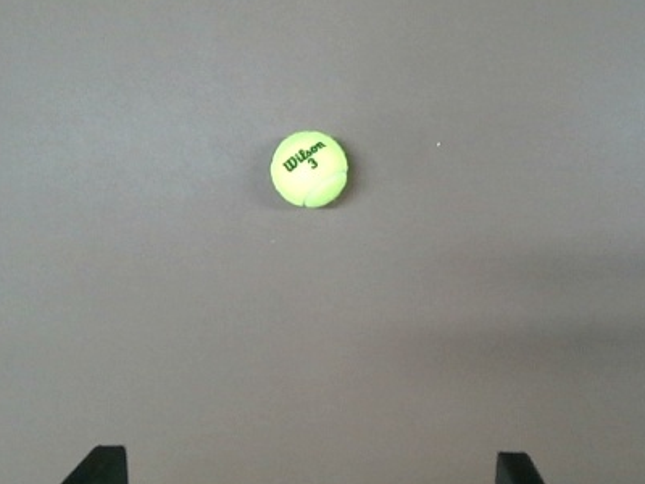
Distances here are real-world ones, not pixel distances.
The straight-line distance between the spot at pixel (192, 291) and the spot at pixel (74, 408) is 175 mm.
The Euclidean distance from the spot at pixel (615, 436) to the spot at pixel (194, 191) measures 480 mm.
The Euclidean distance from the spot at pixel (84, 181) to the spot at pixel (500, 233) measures 408 mm.
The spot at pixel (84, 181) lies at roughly 623 mm from the camera.
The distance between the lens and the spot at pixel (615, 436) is 602 mm.
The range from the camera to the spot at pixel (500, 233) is 594 mm.
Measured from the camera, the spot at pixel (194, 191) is 615 mm away.
